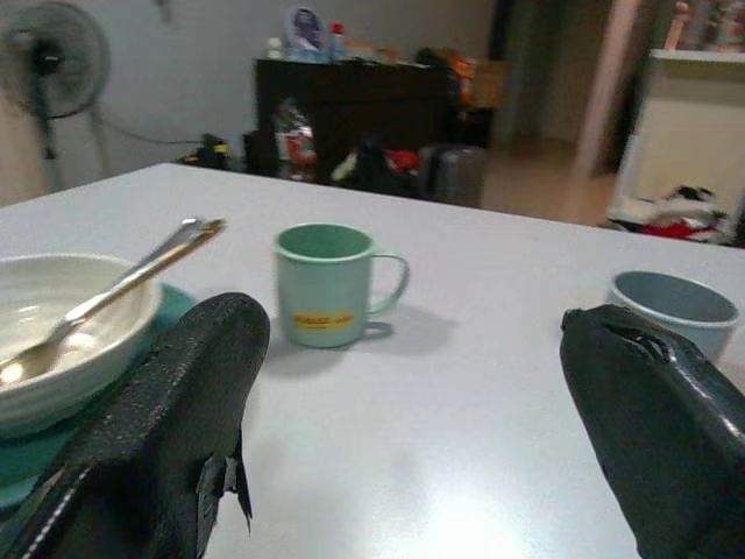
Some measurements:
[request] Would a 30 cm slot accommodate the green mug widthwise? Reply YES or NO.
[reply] YES
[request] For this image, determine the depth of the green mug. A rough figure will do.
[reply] 35 cm
